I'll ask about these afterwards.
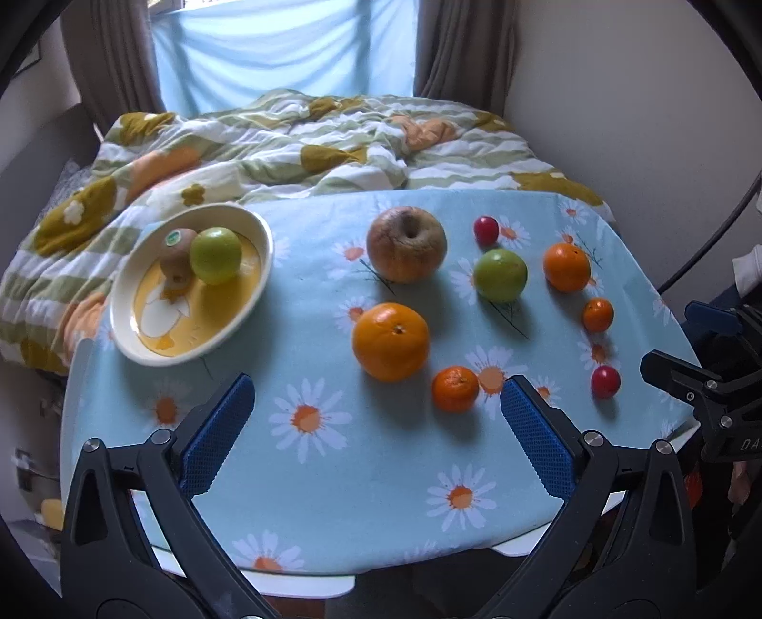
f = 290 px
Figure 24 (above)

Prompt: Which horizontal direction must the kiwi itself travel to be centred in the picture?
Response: right

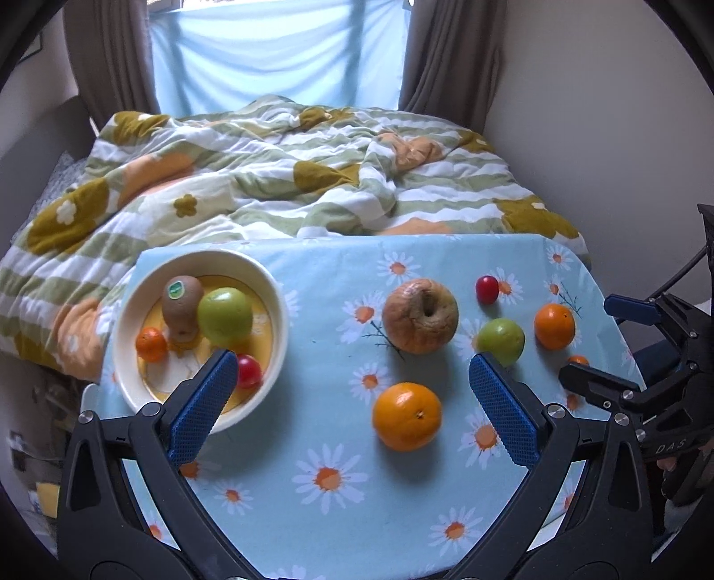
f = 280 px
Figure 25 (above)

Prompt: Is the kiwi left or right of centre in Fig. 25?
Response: left

